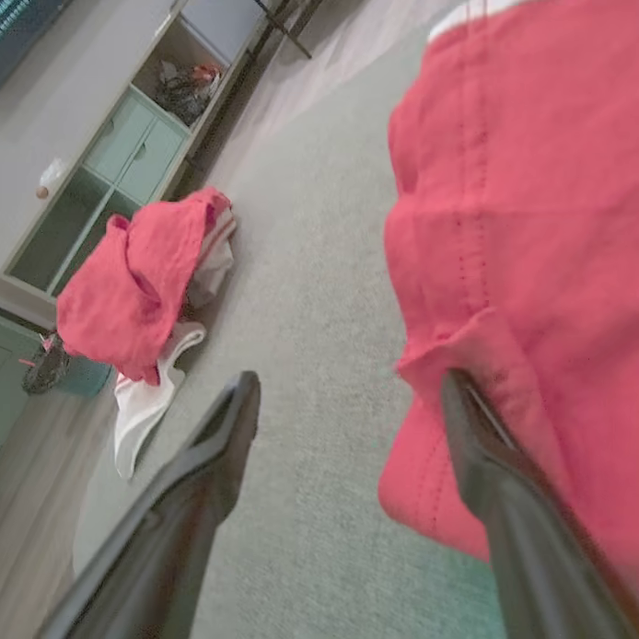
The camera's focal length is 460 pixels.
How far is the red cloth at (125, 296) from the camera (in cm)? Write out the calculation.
Physical size ≈ 12.4 cm
Opposite edges: (99, 361), (164, 201)
Apparent size = sqrt((164 - 99)^2 + (361 - 201)^2) = 173 px
Distance from the camera = focal length * physical size / apparent size = 460 * 12.4 / 173 = 33.0 cm
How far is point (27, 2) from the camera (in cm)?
181.3
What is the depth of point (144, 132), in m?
1.935
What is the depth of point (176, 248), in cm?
31.4
